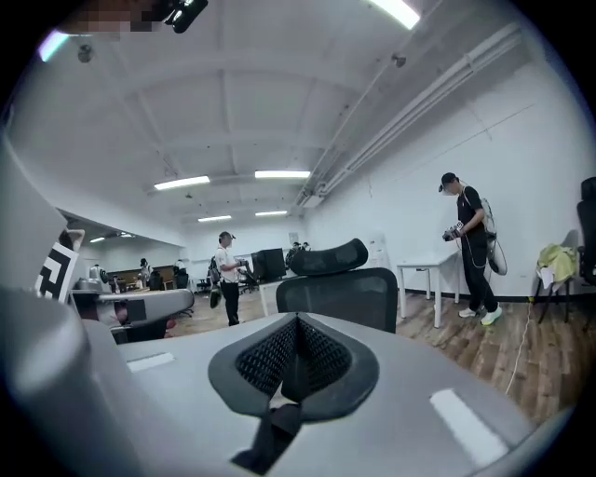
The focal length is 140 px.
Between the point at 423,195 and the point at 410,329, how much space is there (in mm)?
2067

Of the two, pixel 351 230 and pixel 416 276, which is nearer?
pixel 416 276

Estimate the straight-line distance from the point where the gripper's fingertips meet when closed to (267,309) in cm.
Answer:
226.7

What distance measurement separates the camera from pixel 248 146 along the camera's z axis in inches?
114.15

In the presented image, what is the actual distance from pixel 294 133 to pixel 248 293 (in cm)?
531.1

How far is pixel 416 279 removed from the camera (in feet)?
6.998

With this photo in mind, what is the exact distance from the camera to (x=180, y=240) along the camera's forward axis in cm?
507.4

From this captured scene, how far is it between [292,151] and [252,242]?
12.627ft

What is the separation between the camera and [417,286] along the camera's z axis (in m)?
2.107

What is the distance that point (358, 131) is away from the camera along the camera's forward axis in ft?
8.621

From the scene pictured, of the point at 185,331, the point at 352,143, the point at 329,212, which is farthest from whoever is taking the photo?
the point at 329,212

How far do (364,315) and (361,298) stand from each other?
0.229 feet

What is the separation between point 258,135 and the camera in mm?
2644

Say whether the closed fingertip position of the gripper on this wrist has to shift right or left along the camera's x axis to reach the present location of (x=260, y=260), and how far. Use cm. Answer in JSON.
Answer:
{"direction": "left", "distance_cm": 58.7}

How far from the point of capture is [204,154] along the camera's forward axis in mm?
2728

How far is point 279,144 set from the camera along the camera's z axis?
2985mm

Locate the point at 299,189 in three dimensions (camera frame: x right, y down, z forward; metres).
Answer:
(0.075, -1.890, 5.180)

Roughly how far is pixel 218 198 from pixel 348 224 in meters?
4.574

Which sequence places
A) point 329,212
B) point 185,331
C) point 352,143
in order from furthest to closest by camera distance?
point 329,212
point 352,143
point 185,331

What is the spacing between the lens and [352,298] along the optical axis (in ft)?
1.808

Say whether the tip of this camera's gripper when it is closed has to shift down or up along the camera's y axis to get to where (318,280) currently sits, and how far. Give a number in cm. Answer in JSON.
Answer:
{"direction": "down", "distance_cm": 14.4}

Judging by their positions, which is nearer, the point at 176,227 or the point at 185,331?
the point at 185,331

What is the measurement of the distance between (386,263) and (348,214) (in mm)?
1719

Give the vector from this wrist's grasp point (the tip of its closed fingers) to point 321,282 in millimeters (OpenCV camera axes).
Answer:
(120, 150, 528)

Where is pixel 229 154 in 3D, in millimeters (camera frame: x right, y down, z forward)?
(-1672, -2099, 2969)

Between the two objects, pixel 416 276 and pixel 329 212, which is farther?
pixel 329 212

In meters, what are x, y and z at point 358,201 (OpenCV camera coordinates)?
(1.589, -0.970, 3.403)
